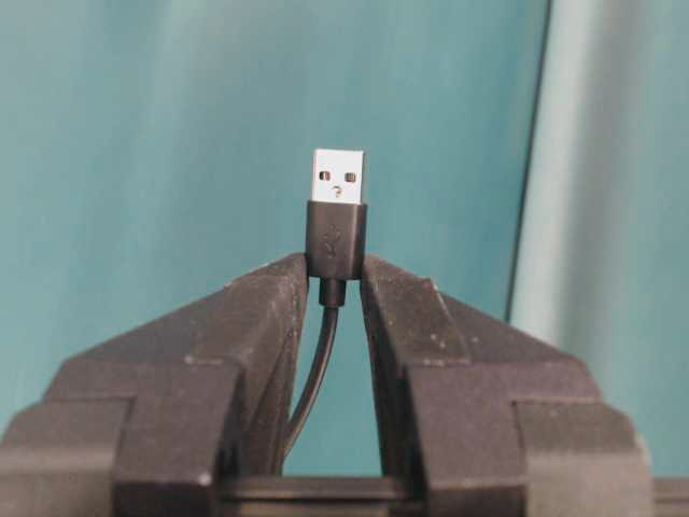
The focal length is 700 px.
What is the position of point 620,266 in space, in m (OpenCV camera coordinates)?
(0.215, -0.002, 0.537)

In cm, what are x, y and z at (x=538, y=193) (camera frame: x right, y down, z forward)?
(16.6, -6.3, 58.6)

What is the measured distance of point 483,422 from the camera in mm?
74

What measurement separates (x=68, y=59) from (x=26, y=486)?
0.786ft

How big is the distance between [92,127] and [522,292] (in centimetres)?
39.5

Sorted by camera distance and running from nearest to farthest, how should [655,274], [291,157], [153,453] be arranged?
[153,453] → [291,157] → [655,274]

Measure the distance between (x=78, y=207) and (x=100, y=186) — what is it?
13 millimetres

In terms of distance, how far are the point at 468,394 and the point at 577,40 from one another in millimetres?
587

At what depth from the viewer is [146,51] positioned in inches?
11.74

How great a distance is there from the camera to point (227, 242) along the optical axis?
344 millimetres

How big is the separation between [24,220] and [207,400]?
0.215m

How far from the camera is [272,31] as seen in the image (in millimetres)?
357

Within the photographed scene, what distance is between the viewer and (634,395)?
513 millimetres

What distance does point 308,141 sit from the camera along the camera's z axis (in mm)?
386

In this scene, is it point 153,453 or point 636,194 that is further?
point 636,194

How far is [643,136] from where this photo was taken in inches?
21.53

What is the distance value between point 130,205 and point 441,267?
274 mm

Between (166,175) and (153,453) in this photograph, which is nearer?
(153,453)

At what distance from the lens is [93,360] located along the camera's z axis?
0.083m

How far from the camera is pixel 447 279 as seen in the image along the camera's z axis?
20.63 inches

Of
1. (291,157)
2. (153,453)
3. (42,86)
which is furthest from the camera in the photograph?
(291,157)

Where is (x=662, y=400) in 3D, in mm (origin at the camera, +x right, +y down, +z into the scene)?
(232, 95, 503)

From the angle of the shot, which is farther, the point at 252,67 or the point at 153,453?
the point at 252,67
